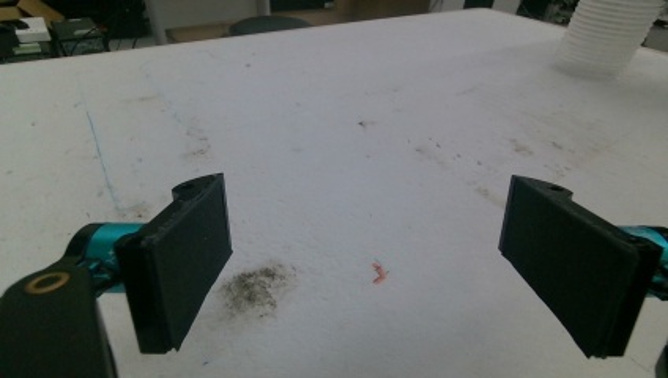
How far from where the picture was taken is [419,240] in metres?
0.172

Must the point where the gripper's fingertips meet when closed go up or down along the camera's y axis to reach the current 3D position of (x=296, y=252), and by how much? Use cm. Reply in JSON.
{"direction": "down", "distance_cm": 2.2}

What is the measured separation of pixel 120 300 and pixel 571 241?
0.471ft

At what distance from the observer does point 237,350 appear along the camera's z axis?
12.3 cm

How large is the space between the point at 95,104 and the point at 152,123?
5.9 centimetres

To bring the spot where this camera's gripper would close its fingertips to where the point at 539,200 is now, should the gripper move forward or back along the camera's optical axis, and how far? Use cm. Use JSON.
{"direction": "back", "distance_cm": 2.6}

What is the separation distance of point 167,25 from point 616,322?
5.934 feet

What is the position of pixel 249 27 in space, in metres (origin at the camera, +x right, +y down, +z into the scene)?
(-0.265, -0.508, 1.070)

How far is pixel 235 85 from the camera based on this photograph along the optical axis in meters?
0.305

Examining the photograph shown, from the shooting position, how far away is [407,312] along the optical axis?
0.139 m

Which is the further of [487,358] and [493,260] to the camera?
[493,260]

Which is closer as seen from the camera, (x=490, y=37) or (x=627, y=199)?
(x=627, y=199)

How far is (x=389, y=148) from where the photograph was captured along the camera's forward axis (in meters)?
0.238

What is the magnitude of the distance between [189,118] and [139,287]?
0.214 meters

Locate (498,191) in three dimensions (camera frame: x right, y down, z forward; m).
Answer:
(0.100, 0.001, 0.207)

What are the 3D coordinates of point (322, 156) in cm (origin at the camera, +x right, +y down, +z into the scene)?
(-0.8, -2.1, 22.6)

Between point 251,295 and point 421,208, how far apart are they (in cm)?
10.2

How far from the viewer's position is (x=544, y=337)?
0.441ft

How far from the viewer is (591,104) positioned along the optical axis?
324 millimetres

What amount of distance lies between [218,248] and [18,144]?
0.707 ft

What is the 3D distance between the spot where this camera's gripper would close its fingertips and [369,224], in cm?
6.6

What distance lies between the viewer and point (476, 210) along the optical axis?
0.192 meters

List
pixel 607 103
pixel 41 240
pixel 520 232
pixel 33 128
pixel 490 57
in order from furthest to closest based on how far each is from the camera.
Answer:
pixel 490 57, pixel 607 103, pixel 33 128, pixel 41 240, pixel 520 232

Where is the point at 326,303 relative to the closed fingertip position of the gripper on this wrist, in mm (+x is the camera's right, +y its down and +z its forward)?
(-13, 39, 27)

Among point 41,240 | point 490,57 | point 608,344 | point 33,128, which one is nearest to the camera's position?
point 608,344

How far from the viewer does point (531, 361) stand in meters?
0.127

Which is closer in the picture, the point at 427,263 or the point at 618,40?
the point at 427,263
